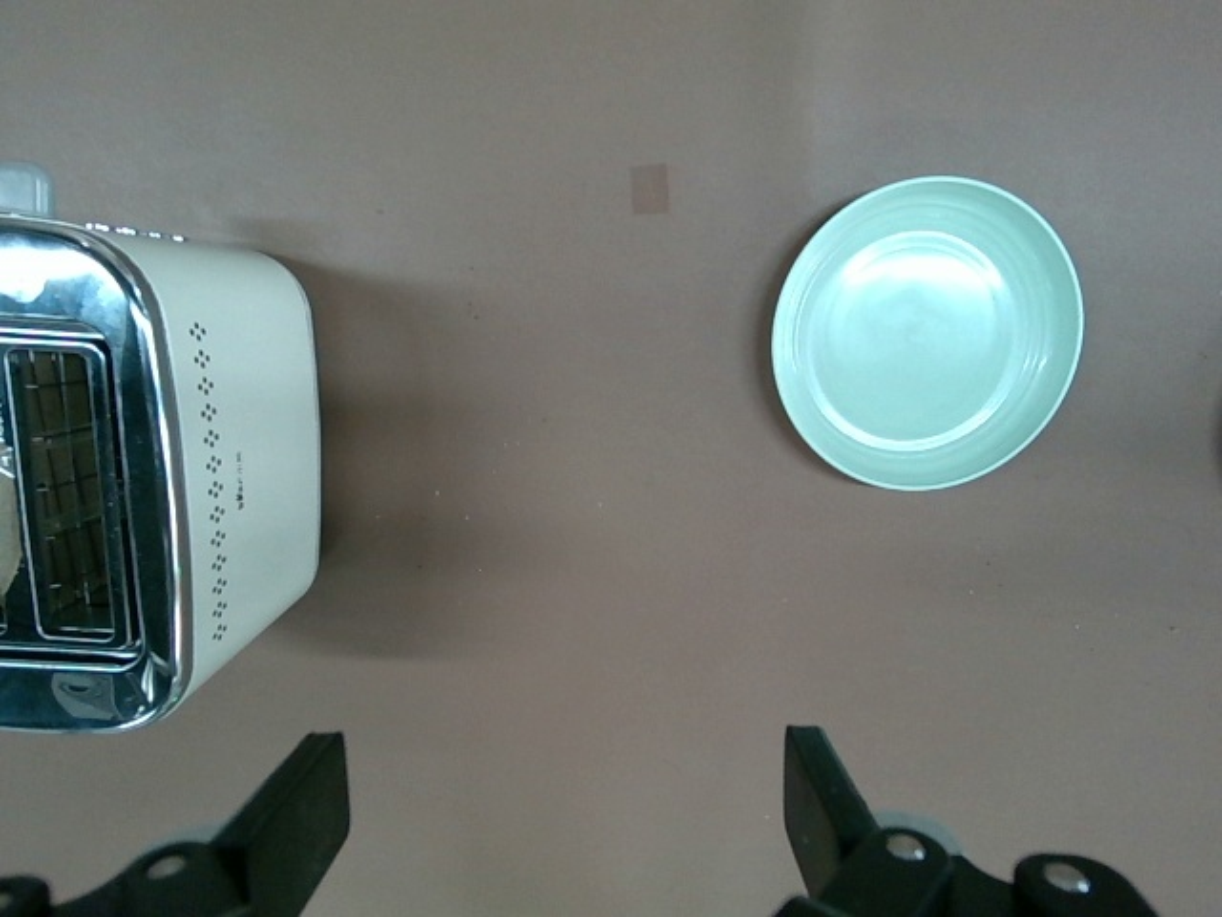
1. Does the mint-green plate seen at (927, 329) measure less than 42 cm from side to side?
Yep
